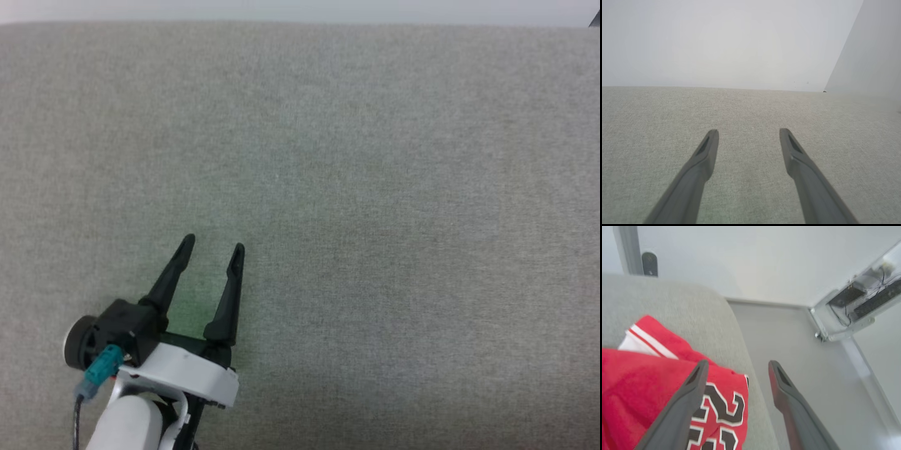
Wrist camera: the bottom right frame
Between the spot at pixel (731, 354) and the spot at pixel (678, 304), what's the distance (centimeters)? Round it.
14 centimetres.
Please tell me the depth of the spot at pixel (660, 263) as seen from the camera. Use centimeters. Round it.
45 centimetres.
Please determine whether the spot at pixel (678, 304) is closer to the camera than the spot at pixel (757, 424). Reply YES or NO.
NO.
Distance of the spot at pixel (758, 421) from the lens (centimeters)? Round it.
22 centimetres.
I need to know: is the spot at pixel (731, 354) over 40 centimetres from the camera? Reply YES or NO.
NO.
Range to the spot at pixel (626, 296) (centimeters)? Round it.
24 centimetres.
Checking: how far is the spot at pixel (627, 298) from my camera right now (centimeters)? Round it.
24 centimetres.
